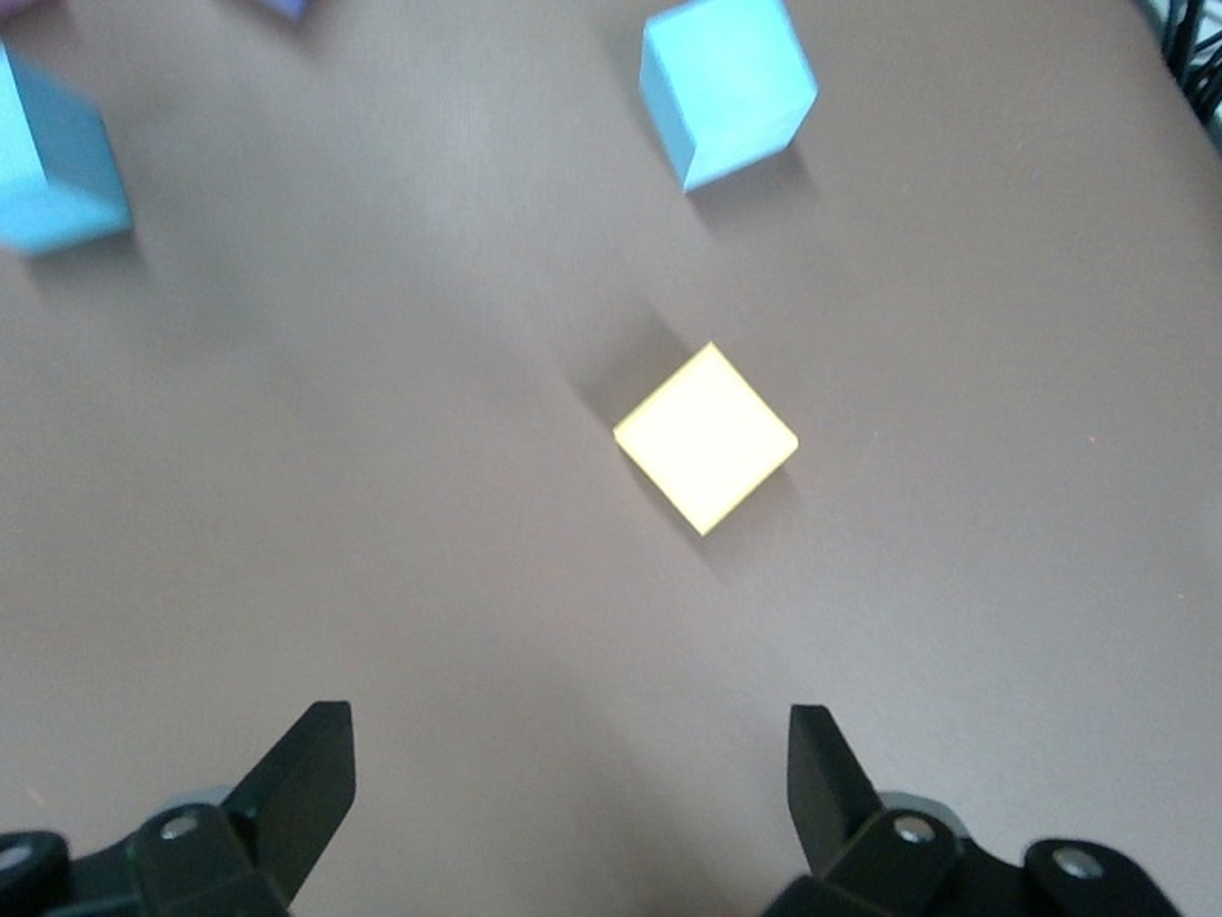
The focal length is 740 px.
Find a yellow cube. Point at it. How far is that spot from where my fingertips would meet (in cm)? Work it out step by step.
Where the fingertips would meet: pixel (570, 746), depth ≈ 16.4 cm
Yellow cube: pixel (707, 438), depth ≈ 33.4 cm
Ahead = object depth - fingertip depth = 33.4 - 16.4 = 17.0 cm
Right of the fingertips ≈ 5.1 cm
Down from the fingertips ≈ -7.5 cm
Straight-line distance = sqrt(ahead^2 + right^2 + down^2) = sqrt(17.0^2 + 5.1^2 + (-7.5)^2) = 19.3 cm
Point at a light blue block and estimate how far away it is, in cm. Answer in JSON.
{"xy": [728, 81], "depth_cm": 33.0}
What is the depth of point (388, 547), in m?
0.399
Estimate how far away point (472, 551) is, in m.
0.399
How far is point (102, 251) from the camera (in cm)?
39.1
